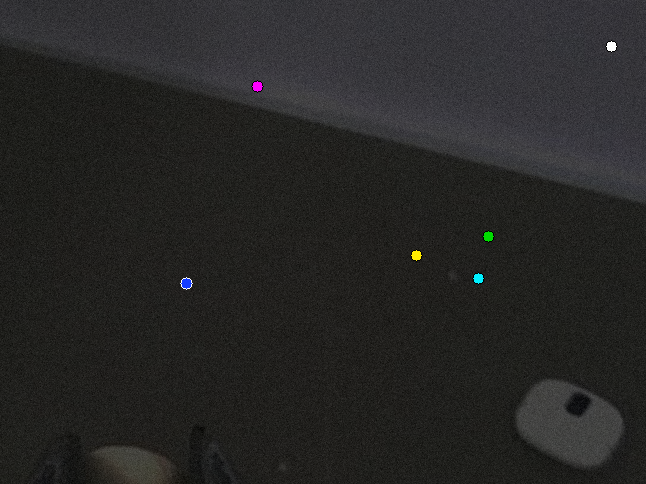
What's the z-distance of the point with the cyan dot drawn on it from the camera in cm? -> 63.8 cm
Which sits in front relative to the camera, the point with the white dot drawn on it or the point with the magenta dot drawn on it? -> the point with the white dot drawn on it
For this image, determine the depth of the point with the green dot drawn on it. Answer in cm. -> 66.8 cm
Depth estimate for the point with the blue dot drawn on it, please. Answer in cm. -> 62.9 cm
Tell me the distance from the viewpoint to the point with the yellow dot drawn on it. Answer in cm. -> 65.3 cm
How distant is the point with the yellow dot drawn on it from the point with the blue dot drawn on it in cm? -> 15.7 cm
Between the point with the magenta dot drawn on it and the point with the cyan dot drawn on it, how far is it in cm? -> 26.5 cm
